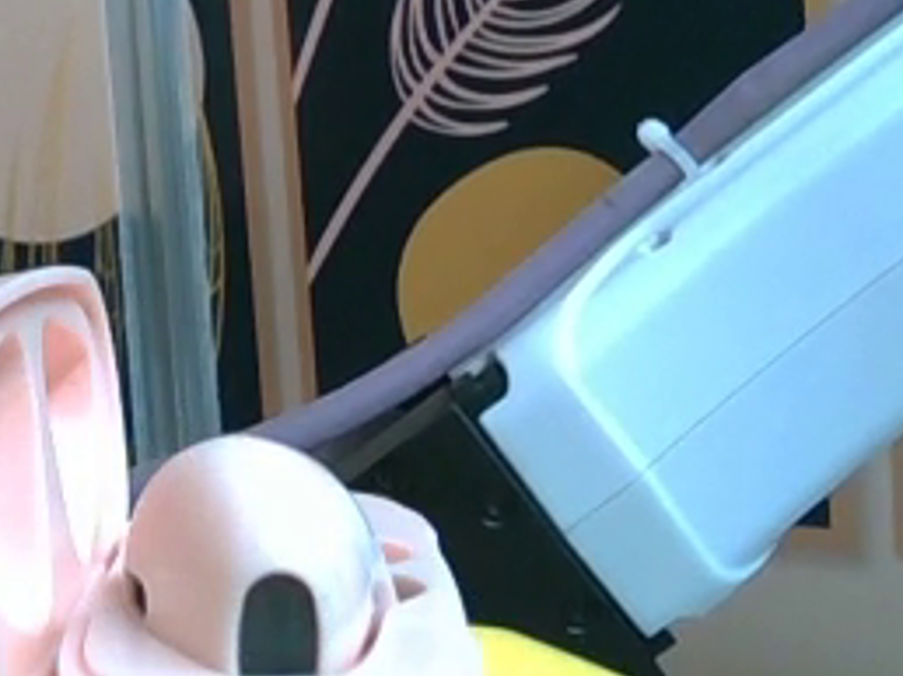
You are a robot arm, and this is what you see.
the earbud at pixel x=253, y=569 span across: 1.3 cm
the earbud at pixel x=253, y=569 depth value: 6.4 cm
